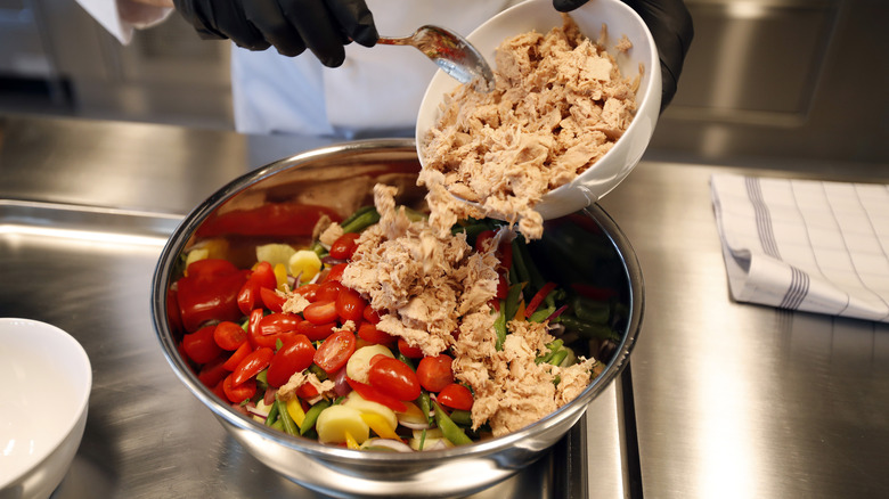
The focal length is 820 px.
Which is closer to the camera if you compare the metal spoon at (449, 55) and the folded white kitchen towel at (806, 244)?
the metal spoon

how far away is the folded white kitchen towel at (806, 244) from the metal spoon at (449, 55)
approx. 35.5 centimeters

